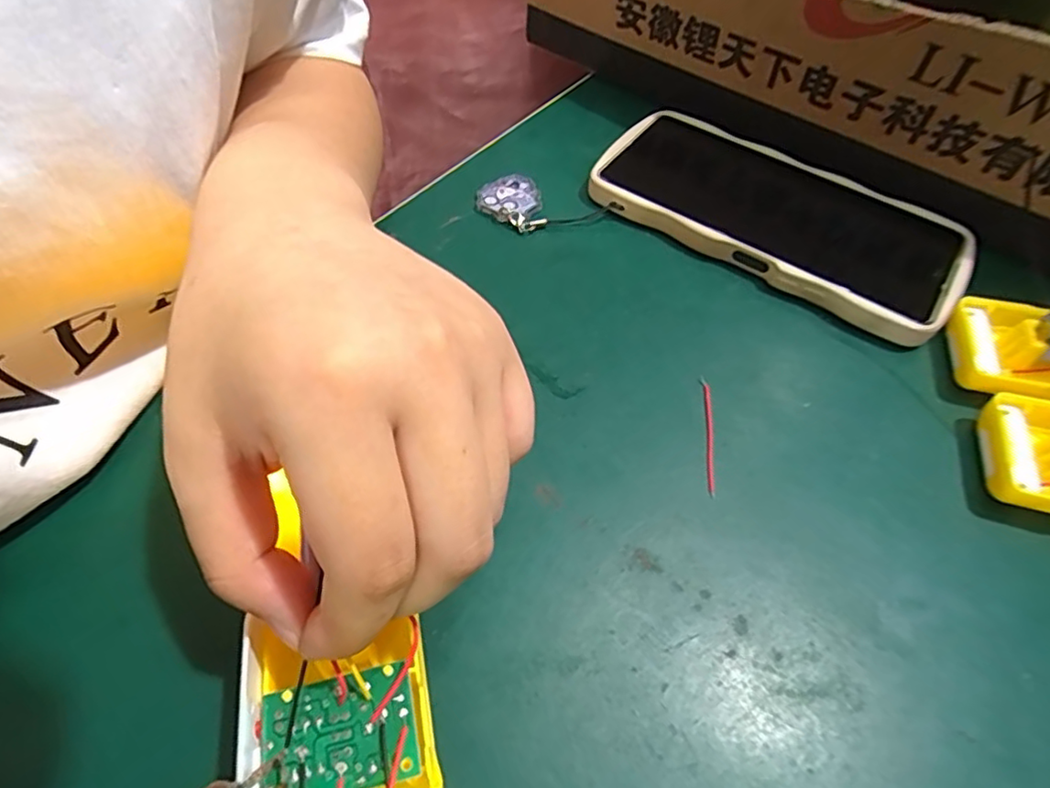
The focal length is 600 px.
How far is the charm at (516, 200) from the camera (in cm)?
29.0
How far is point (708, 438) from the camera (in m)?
0.220
